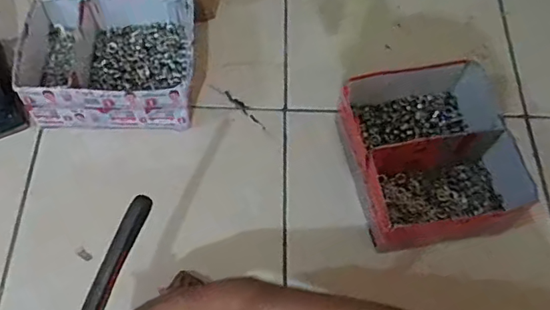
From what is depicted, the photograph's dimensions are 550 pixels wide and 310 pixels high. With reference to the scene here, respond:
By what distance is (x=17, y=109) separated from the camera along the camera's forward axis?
32.13 inches

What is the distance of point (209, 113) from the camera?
2.818 feet

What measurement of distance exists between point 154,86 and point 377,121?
1.210 ft

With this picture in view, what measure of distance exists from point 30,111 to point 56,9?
0.674ft

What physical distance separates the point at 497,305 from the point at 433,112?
31.4cm

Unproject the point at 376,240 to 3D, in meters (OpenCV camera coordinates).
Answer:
(0.146, 0.126, 0.750)

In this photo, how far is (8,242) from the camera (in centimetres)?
74.0

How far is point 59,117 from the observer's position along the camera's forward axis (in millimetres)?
796

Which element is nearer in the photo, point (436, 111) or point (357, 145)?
point (357, 145)

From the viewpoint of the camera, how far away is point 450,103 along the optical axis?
865 millimetres

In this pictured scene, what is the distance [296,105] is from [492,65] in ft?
1.125

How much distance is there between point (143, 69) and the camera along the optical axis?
862 mm

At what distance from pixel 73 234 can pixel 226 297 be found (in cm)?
30.2

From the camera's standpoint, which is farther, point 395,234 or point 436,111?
point 436,111

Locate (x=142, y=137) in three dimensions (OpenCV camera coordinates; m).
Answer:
(-0.217, -0.027, 0.825)

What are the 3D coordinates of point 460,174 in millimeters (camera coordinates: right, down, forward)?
(284, 31, 809)

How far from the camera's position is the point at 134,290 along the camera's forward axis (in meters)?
0.703

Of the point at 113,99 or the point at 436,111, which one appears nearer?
the point at 113,99

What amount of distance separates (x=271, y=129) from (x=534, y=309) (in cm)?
46.3

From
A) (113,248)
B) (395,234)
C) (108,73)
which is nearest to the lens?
(113,248)

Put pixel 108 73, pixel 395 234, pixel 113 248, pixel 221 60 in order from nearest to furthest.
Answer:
1. pixel 113 248
2. pixel 395 234
3. pixel 108 73
4. pixel 221 60

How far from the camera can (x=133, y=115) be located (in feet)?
2.635

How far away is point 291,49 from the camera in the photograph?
935mm
